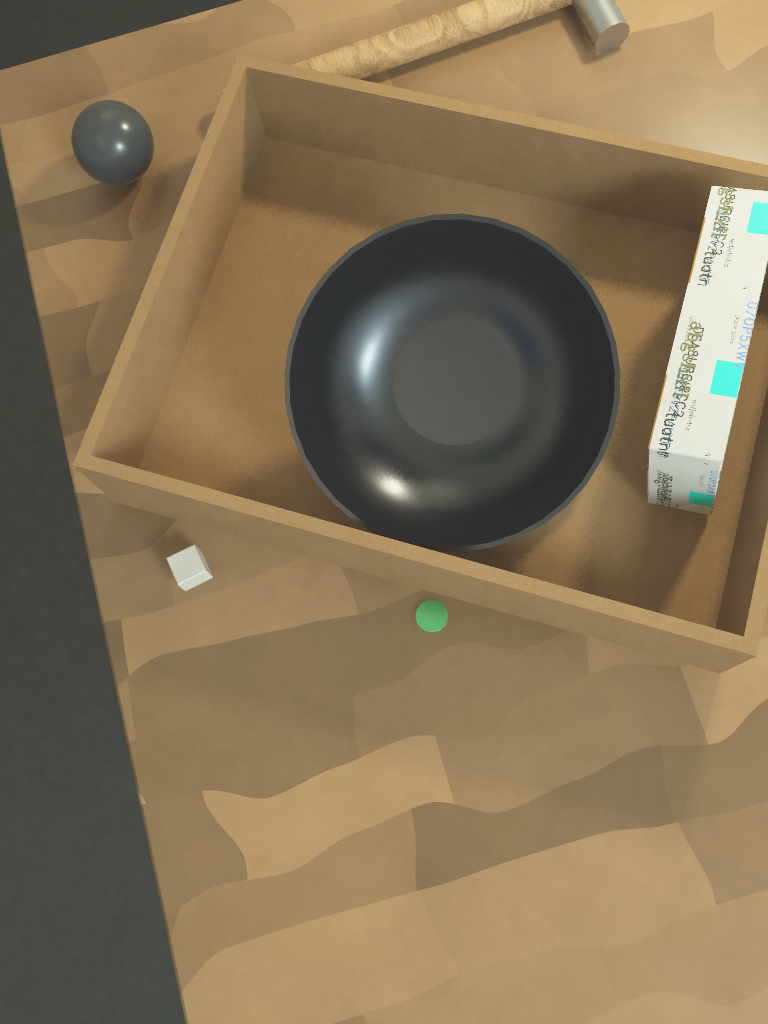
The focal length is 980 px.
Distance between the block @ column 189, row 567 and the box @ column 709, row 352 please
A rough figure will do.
That's roughly 335 millimetres.
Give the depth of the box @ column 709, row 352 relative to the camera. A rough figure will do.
Approximately 549 millimetres.
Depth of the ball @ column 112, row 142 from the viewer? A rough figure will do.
The ball @ column 112, row 142 sits about 669 millimetres away.
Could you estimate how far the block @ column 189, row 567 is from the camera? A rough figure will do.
About 613 millimetres.
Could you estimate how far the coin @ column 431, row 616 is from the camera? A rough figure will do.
612 millimetres, roughly.
